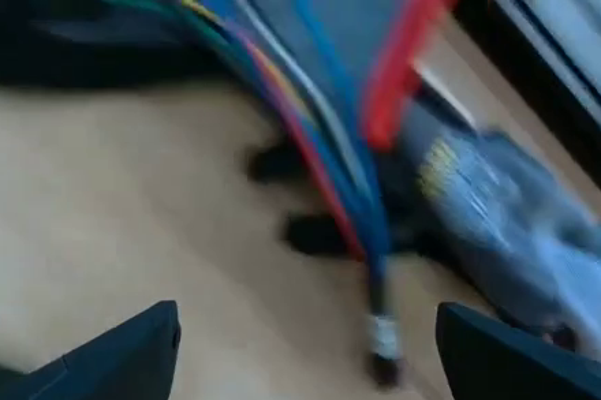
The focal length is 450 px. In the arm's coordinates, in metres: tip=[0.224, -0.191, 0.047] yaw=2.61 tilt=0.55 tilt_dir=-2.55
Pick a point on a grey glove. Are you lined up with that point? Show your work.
Grey glove: pixel (515, 191)
Going straight down, the gripper lands at: (256, 316)
Offset right in the picture ≈ 0.104 m
Offset up in the picture ≈ 0.051 m
Picture right, in the arm's axes = (cos(yaw), sin(yaw)) = (cos(2.61), sin(2.61)) = (-0.862, 0.507)
Picture up, in the arm's axes = (-sin(yaw), cos(yaw)) = (-0.507, -0.862)
Move = offset right * picture right + offset up * picture up = 0.104 * (-0.862, 0.507) + 0.051 * (-0.507, -0.862) = (-0.116, 0.009) m
Goal = tip + move = (0.224, -0.191) + (-0.116, 0.009) = (0.108, -0.182) m
Length of the move = sqrt((-0.116)^2 + 0.009^2) = 0.116 m
Lined up (within 0.02 m)? 0.116 >= 0.02, so no
